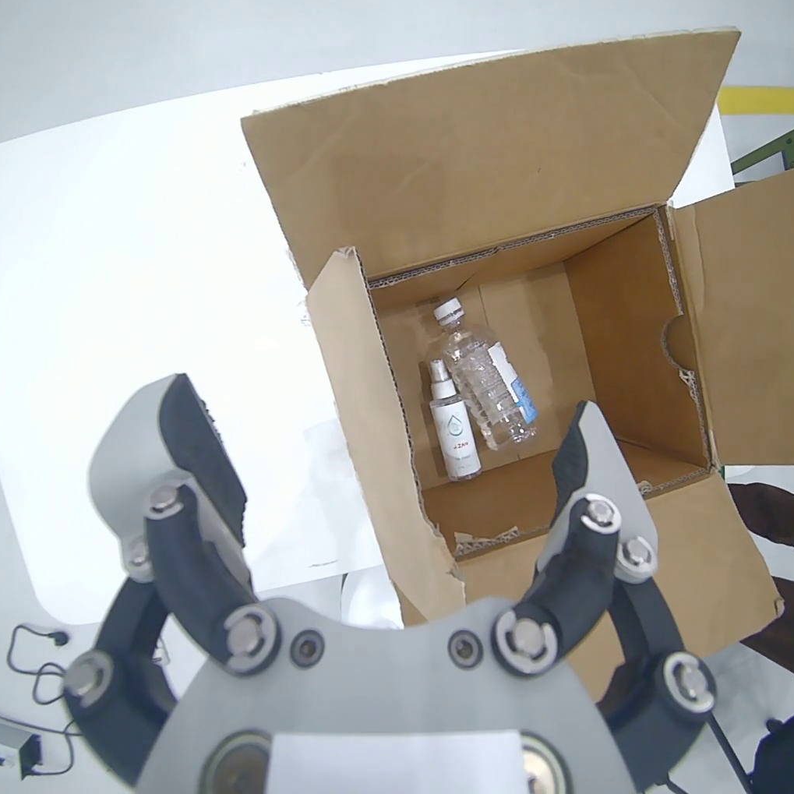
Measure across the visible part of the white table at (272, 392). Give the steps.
Real size ≈ 59.2 cm
Edges: (219, 91), (306, 580)
Apparent size = √((306 - 219)² + (580 - 91)²) = 497 px
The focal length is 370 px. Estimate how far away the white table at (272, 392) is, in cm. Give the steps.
Depth = focal length · real size / apparent size = 370 · 59.2 / 497 = 44.1 cm
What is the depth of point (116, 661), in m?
0.066
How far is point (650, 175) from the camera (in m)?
0.269
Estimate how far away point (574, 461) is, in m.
0.106
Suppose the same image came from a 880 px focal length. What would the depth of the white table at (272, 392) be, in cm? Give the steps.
Depth = focal length · real size / apparent size = 880 · 59.2 / 497 = 104.8 cm
